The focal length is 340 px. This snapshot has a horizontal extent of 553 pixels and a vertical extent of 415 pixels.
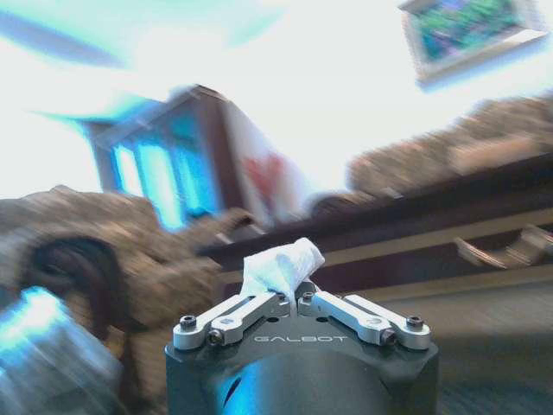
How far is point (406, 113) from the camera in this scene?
2292 millimetres

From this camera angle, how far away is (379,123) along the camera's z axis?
2.388m

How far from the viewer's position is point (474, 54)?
2.037 m
